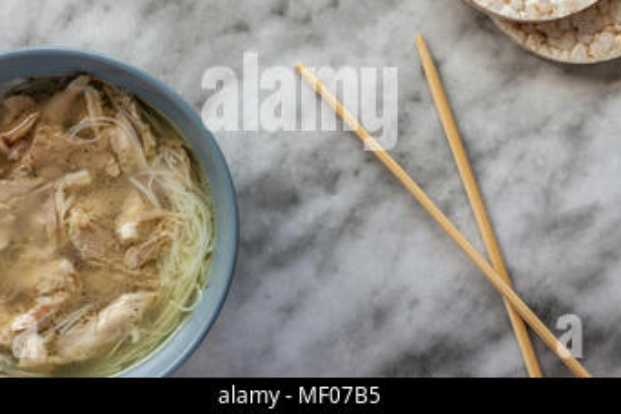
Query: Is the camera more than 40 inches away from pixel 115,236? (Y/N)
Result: N
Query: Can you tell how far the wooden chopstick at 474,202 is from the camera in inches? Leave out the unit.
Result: 22.1
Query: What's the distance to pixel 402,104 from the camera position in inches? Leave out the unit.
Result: 22.3
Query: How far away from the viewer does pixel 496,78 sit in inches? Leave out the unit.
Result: 22.5
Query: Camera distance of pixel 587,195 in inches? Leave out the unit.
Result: 22.4
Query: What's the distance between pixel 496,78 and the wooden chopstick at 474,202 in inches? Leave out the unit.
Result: 2.2
